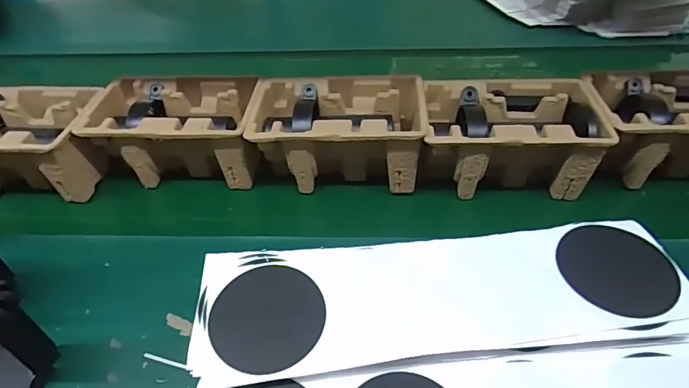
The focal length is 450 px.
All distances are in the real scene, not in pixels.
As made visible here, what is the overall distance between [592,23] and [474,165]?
630 millimetres

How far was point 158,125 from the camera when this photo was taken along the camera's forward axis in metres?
0.57

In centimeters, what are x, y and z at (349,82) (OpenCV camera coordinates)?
(0.8, -15.9, 63.9)

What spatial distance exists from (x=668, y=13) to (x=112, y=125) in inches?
41.93

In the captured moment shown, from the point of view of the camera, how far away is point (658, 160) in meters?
0.57

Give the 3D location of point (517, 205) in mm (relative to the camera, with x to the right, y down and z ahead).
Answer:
(237, 15, 614)

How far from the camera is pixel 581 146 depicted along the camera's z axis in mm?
525

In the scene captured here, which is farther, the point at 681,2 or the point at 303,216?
the point at 681,2

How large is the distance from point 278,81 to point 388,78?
15.8 cm

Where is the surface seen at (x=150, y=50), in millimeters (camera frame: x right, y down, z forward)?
(-591, -439, 1368)

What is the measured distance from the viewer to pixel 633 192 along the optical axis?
612mm

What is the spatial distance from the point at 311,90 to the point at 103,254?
0.34m

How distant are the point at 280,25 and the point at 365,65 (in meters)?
0.27

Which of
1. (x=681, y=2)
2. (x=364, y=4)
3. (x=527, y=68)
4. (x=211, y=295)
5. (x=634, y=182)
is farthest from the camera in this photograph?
(x=364, y=4)

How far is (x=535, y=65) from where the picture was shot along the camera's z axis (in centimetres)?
107.5

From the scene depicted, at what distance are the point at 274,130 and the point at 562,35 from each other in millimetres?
774

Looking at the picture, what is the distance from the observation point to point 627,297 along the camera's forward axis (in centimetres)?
36.6

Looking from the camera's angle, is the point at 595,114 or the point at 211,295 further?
the point at 595,114

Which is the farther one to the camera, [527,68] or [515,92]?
[527,68]

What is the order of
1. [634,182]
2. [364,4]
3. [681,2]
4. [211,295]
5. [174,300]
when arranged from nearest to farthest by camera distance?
[211,295] → [174,300] → [634,182] → [681,2] → [364,4]

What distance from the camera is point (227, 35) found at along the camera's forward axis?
4.351 feet

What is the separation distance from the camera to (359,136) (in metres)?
0.54

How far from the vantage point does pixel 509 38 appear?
1.05m
